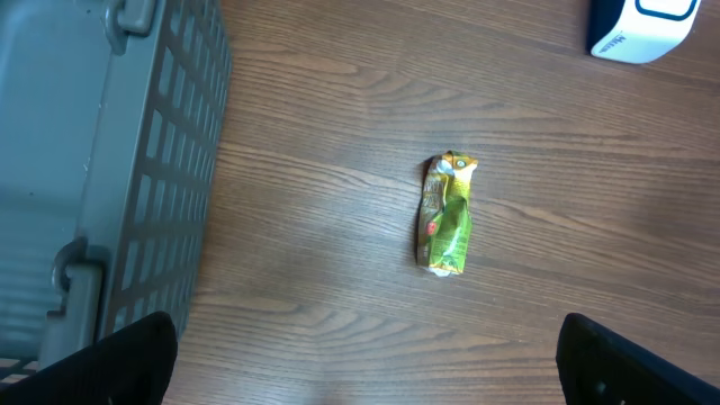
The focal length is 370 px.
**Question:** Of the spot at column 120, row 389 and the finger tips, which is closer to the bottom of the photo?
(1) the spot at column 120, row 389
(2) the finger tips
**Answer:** (1) the spot at column 120, row 389

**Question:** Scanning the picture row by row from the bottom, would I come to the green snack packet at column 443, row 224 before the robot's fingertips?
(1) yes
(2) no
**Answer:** (2) no

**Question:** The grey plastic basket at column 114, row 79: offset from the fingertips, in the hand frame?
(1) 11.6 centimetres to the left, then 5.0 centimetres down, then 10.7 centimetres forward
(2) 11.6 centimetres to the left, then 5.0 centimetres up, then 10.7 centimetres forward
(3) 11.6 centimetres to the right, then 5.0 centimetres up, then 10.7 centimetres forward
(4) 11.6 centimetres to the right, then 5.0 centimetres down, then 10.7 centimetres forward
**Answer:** (2) 11.6 centimetres to the left, then 5.0 centimetres up, then 10.7 centimetres forward

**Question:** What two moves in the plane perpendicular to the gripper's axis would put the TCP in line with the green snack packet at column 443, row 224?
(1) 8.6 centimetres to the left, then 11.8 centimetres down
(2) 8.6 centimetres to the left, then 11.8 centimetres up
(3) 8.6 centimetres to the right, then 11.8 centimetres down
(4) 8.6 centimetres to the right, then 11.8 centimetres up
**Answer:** (3) 8.6 centimetres to the right, then 11.8 centimetres down

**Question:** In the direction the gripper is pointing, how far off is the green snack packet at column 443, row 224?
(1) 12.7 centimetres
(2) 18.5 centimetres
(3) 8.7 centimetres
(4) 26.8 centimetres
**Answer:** (4) 26.8 centimetres

